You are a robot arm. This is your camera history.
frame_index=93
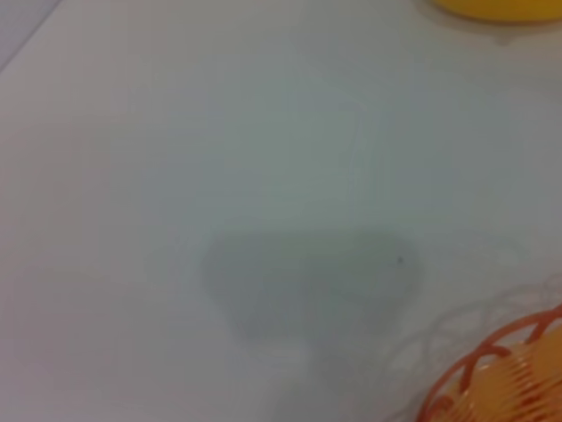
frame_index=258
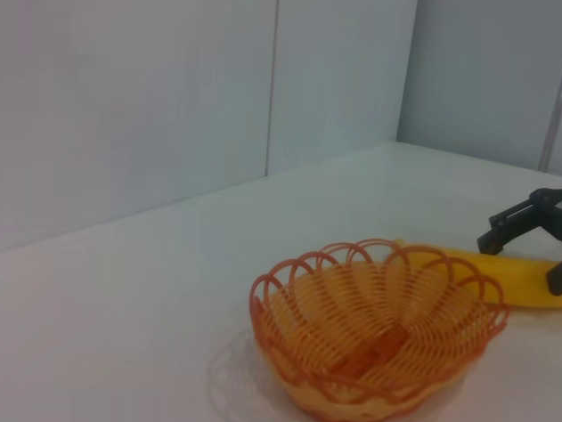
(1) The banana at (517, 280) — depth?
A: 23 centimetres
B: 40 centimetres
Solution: B
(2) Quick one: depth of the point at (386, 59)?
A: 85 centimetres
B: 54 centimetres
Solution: A
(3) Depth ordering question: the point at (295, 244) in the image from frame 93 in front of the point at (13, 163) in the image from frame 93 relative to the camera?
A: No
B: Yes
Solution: B
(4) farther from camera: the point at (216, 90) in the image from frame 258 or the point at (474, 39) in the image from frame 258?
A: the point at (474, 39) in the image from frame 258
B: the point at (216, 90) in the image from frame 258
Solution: A
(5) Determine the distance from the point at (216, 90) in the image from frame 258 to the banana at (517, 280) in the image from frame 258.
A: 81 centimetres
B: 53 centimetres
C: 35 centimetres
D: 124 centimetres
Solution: C
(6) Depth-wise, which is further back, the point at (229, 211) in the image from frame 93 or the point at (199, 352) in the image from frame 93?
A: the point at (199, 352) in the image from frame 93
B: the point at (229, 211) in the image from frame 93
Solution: B
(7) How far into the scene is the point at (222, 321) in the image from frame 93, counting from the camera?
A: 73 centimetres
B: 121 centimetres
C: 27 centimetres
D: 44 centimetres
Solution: C
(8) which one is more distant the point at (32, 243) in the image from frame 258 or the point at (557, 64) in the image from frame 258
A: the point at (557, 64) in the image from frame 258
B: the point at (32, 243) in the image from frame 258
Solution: A
